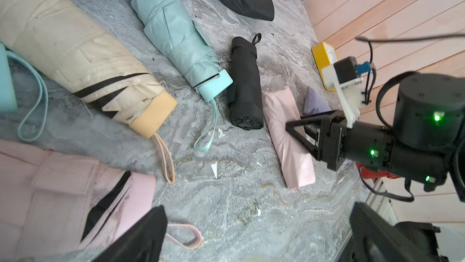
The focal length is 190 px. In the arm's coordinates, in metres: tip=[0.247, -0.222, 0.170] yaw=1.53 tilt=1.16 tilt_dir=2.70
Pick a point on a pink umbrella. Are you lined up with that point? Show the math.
Pink umbrella: pixel (49, 189)
Going straight down, the gripper lands at: (157, 220)
Offset right in the image ≈ -0.086 m
Offset up in the image ≈ 0.015 m
Image right, in the arm's axes = (cos(yaw), sin(yaw)) = (cos(1.53), sin(1.53)) = (0.041, 0.999)
Image up, in the arm's axes = (-sin(yaw), cos(yaw)) = (-0.999, 0.041)
Move = offset right × image right + offset up × image up = -0.086 × (0.041, 0.999) + 0.015 × (-0.999, 0.041) = (-0.019, -0.085) m
New position = tip + move = (0.247, -0.222) + (-0.019, -0.085) = (0.228, -0.307) m
Length of the move = √((-0.019)² + (-0.085)²) = 0.087 m
Lined up (within 0.02 m)? 0.087 ≥ 0.02, so no
